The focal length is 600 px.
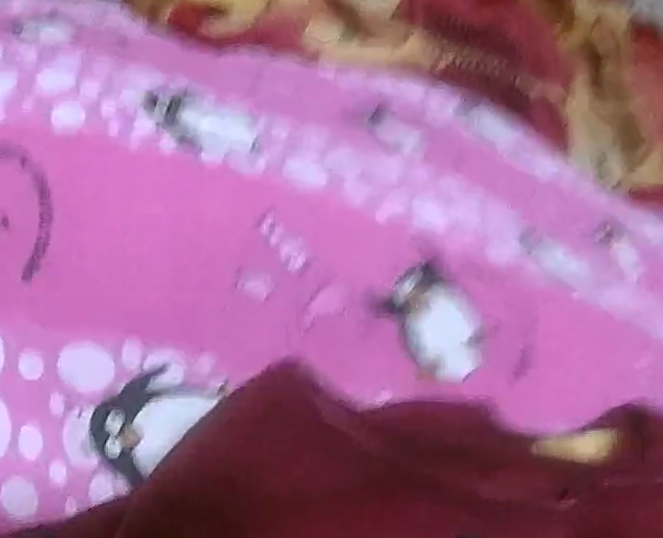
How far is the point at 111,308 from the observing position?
0.19 metres

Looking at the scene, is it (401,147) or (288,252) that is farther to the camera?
(401,147)

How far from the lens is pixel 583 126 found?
710 mm

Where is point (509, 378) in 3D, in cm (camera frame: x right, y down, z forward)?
(7.5, 4.3, 23.8)

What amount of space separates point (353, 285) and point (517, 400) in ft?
0.28

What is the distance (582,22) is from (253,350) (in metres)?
0.70

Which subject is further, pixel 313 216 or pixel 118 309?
pixel 313 216

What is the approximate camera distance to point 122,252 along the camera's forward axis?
195 millimetres

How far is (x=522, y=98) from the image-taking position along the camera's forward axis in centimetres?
66.8

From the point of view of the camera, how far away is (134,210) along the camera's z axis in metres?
0.20

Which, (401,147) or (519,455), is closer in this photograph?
(519,455)

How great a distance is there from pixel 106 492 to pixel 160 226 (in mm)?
94

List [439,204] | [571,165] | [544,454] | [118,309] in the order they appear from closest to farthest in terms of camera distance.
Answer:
[118,309], [544,454], [439,204], [571,165]

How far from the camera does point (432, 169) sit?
0.31 metres

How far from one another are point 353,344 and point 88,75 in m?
0.15

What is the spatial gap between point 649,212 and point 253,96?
415 millimetres

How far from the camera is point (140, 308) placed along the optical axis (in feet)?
0.64

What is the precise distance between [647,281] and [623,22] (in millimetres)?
571

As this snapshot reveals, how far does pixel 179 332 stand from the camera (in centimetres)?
19.8

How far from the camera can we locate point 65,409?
0.18 m

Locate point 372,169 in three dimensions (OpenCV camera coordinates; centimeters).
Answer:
(1.9, -4.7, 27.6)

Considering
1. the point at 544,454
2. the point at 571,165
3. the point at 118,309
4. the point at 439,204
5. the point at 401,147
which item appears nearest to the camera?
the point at 118,309

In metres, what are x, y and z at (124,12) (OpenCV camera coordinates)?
(-0.128, -0.175, 0.349)
